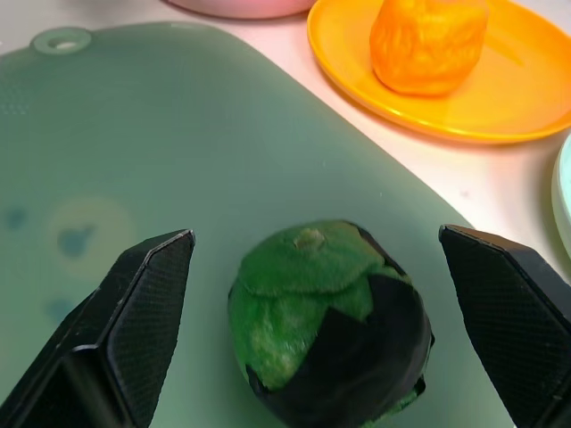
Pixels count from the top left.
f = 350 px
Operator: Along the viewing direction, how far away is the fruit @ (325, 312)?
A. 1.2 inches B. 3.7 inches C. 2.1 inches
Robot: B. 3.7 inches
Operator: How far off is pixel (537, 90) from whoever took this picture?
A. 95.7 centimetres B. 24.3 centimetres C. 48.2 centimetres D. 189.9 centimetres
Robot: B. 24.3 centimetres
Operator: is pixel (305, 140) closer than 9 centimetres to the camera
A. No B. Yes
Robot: A. No
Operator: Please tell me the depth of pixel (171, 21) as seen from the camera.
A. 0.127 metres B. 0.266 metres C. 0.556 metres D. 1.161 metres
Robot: B. 0.266 metres
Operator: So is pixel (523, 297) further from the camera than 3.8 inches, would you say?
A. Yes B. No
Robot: B. No
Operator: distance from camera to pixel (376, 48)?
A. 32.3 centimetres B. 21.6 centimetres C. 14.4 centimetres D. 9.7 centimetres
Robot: B. 21.6 centimetres
